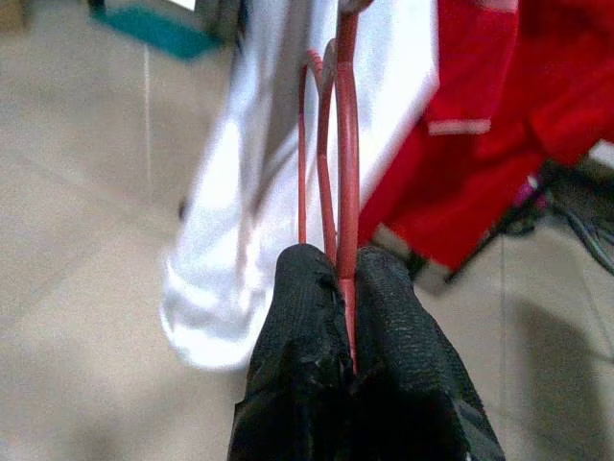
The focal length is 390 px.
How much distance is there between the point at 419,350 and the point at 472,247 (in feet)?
2.854

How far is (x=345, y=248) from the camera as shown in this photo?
82 millimetres

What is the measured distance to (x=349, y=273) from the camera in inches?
3.28

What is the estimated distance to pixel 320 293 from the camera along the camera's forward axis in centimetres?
7.4

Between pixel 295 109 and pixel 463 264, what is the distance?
96.8 centimetres

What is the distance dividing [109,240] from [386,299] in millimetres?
1025

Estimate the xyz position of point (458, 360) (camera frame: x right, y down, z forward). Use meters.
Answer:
(0.026, 0.023, 0.065)

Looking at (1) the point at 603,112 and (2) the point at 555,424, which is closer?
(1) the point at 603,112

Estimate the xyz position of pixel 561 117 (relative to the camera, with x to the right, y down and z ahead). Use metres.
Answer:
(0.423, -0.177, 0.630)

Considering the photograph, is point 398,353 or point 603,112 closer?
point 398,353

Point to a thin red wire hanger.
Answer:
[341, 183]

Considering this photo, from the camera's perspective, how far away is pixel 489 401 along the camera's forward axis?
0.915 m

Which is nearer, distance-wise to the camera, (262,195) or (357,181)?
(357,181)

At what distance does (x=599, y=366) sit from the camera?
106.2cm

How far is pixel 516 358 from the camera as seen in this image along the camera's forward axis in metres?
1.015

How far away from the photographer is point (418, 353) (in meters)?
0.060

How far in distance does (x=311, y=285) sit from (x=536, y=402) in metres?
1.121

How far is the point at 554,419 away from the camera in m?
0.924
